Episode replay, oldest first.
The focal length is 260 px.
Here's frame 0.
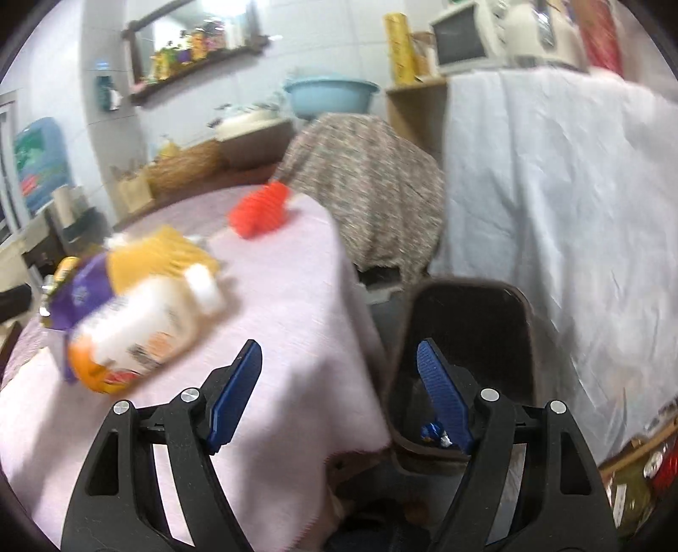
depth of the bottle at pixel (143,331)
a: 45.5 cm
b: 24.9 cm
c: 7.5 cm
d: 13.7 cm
d
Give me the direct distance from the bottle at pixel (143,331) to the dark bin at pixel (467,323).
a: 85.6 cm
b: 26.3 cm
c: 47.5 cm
c
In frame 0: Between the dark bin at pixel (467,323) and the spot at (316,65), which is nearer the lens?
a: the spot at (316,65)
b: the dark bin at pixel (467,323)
b
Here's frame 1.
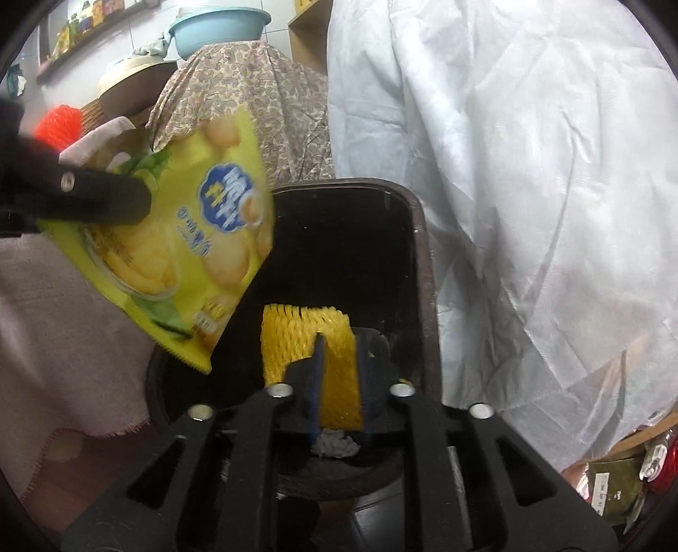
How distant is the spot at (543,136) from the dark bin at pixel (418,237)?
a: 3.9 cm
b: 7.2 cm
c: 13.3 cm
c
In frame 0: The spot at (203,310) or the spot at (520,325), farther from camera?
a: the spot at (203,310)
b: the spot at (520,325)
b
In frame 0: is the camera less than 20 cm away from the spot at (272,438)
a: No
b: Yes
b
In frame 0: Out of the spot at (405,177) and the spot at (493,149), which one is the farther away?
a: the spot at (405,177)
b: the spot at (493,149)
a
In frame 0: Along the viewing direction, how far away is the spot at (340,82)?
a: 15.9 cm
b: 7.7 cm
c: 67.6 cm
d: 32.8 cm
c
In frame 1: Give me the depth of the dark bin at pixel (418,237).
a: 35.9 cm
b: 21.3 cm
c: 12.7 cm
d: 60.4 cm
b
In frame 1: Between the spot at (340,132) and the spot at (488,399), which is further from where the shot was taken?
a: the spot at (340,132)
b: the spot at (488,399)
a
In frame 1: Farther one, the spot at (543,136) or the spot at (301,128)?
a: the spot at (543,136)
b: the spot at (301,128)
b
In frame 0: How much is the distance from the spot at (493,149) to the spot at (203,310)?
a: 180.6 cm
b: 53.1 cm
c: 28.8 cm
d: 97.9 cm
b
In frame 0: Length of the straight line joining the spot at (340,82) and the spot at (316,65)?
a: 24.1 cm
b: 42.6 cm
b
